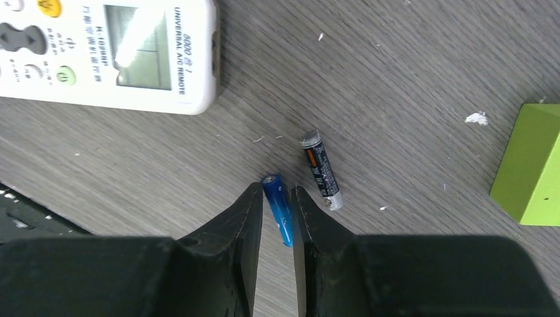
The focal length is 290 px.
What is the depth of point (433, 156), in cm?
14.3
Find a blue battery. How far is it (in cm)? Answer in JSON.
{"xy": [279, 208], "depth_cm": 15.3}
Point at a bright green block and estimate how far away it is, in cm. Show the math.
Location: (528, 166)
Edge pixels: (524, 104), (524, 224)
Size in pixels = 224 - 104 = 120 px
Physical size ≈ 5.5 cm
Distance from the camera = focal length × physical size / size in pixels = 290 × 5.5 / 120 = 13.3 cm
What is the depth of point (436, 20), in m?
0.12
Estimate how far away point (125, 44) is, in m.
0.11
